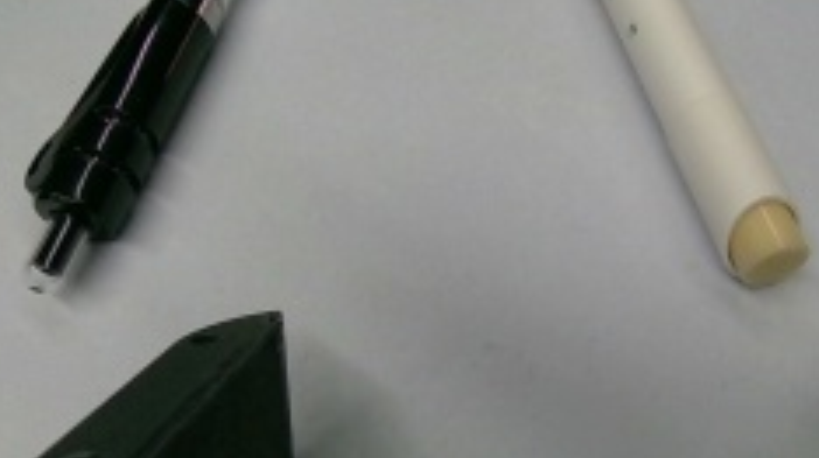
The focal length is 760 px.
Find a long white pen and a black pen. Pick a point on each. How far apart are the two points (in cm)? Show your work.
Long white pen: pixel (736, 183), depth ≈ 11.1 cm
Black pen: pixel (92, 166), depth ≈ 11.5 cm
Difference in the image plane ≈ 9.7 cm
Depth difference = 11.5 − 11.1 = 0.4 cm
Distance = √(difference in the image plane² + depth difference²) = √(9.7² + 0.4²) = 9.7 cm
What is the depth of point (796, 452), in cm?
10.4
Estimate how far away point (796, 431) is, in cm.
10.6
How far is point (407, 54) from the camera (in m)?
0.14
